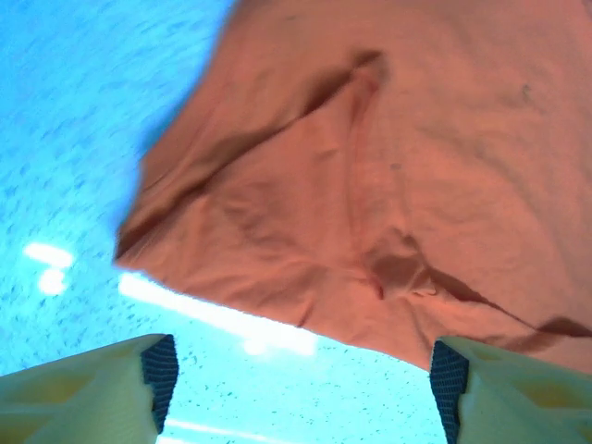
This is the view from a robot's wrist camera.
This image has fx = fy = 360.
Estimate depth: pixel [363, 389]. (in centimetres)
about 33.2 cm

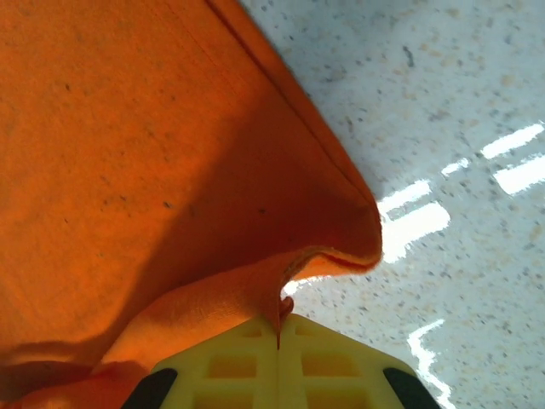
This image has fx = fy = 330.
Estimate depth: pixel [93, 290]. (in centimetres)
about 25.1 cm

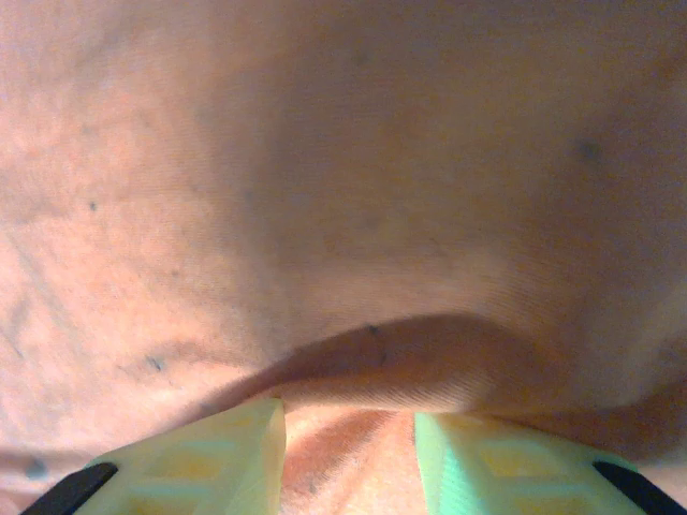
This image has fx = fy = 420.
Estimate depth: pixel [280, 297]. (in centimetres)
about 8.4 cm

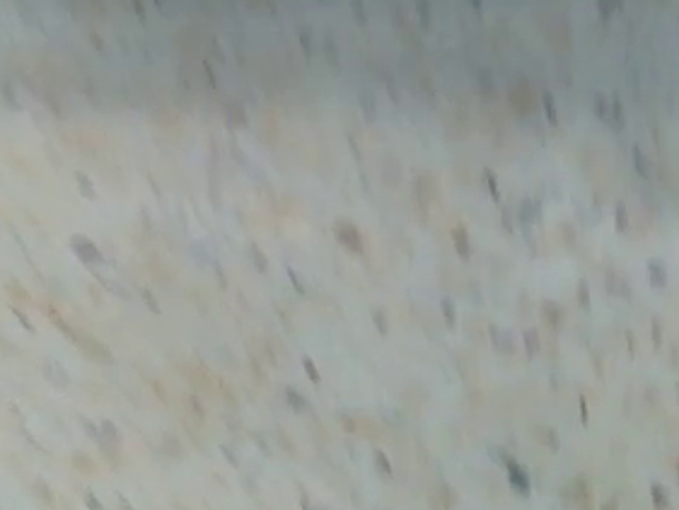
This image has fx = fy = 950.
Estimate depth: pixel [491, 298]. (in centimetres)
about 13.6 cm

